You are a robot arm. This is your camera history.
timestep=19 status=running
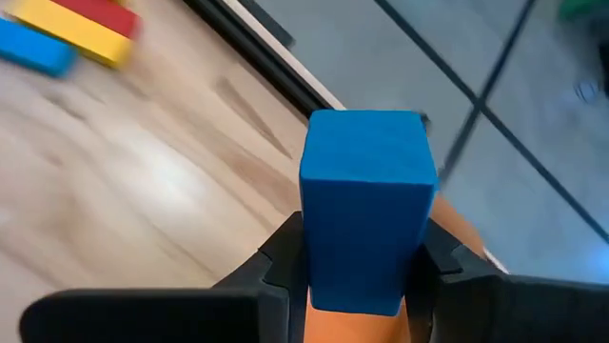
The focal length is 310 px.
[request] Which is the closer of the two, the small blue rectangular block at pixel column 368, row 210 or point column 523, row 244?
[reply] The small blue rectangular block at pixel column 368, row 210.
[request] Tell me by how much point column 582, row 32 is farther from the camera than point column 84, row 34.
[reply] Approximately 7.3 feet.
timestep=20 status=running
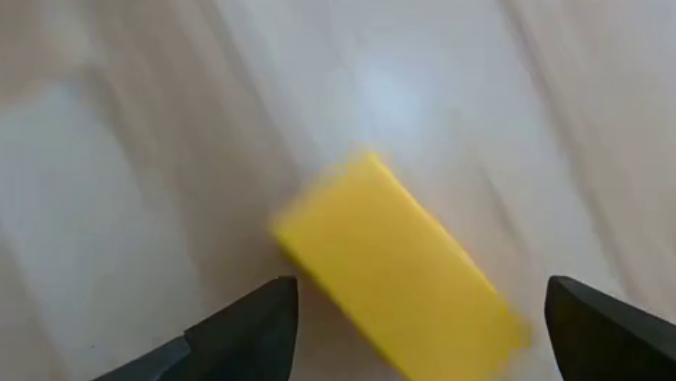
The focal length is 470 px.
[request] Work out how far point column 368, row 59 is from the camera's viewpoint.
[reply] Approximately 0.4 feet.
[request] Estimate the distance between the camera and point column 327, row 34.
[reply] Approximately 0.4 feet.
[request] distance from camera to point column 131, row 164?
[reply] Approximately 0.4 feet.
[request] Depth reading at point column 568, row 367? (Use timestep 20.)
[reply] Approximately 0.3 feet.
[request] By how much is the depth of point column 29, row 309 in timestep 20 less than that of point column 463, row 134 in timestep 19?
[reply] 5.0 feet.
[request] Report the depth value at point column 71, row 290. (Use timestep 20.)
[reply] Approximately 0.4 feet.
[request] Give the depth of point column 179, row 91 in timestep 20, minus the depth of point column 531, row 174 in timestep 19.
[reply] -5.5 feet.
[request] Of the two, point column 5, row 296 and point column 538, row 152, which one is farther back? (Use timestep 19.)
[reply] Point column 538, row 152.
